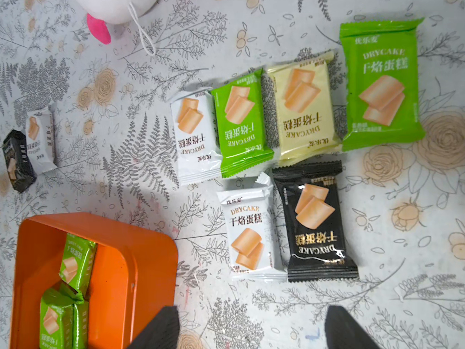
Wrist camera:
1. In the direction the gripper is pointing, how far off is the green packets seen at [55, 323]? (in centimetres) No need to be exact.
About 12 cm.
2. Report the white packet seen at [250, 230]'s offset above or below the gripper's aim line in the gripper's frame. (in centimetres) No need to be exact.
Shift 3 cm down.
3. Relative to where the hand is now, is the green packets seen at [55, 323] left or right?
Left, no doubt.
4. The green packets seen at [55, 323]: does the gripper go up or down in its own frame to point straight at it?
Move the gripper down.
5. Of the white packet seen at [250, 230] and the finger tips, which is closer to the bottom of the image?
The finger tips are closer to the bottom edge than the white packet seen at [250, 230].
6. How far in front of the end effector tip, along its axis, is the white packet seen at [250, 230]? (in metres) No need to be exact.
About 0.10 m along the axis.
